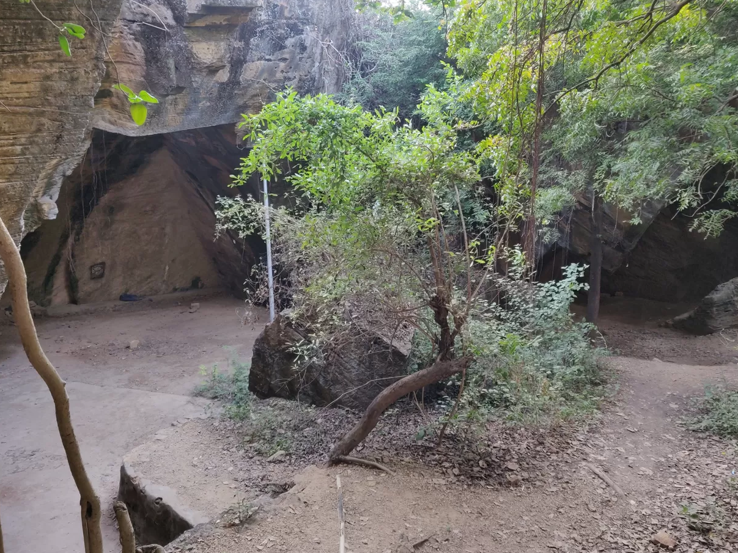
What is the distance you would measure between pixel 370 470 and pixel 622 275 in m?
10.7

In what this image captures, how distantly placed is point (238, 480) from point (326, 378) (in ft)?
5.56

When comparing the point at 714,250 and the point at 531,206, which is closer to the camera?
the point at 531,206

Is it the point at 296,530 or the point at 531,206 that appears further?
the point at 296,530

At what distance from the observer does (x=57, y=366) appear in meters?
9.08

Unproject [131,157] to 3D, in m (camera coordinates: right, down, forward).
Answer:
(-6.54, -3.29, 13.33)

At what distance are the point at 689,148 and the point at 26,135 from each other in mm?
6942

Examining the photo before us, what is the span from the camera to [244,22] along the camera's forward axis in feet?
32.0

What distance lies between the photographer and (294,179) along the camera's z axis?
4.81 metres

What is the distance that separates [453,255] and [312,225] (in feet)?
4.69

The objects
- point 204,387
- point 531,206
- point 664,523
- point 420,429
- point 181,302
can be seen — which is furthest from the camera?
point 181,302

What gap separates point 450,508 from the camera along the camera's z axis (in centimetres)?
390

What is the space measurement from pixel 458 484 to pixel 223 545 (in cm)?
196

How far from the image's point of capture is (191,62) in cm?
934

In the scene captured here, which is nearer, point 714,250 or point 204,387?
point 204,387

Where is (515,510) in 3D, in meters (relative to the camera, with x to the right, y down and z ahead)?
(1.15, 1.84, 3.87)

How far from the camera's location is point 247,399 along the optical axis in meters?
7.03

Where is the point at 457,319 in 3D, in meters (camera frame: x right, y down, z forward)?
(0.77, 0.37, 4.28)

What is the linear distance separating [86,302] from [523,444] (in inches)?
496

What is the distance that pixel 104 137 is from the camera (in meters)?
11.5

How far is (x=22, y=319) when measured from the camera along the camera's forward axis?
1293 mm

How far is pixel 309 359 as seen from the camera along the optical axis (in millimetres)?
5727

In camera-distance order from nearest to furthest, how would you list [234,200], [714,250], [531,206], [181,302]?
[531,206]
[234,200]
[714,250]
[181,302]
